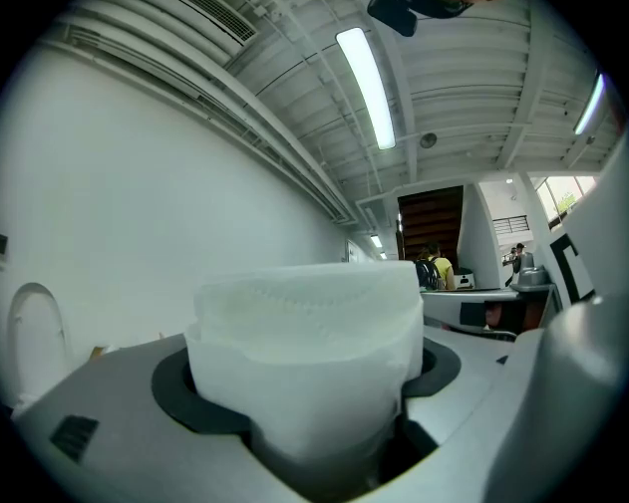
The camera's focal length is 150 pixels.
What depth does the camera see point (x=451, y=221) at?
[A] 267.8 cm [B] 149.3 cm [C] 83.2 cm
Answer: A
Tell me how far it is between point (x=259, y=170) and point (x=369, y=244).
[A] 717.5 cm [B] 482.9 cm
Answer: B
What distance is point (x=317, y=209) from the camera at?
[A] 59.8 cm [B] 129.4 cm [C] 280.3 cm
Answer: C
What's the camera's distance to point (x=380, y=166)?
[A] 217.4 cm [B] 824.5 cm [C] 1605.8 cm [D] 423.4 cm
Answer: A
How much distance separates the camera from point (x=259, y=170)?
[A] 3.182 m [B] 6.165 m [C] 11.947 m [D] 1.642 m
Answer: D
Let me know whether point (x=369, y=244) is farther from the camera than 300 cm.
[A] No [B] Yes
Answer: B
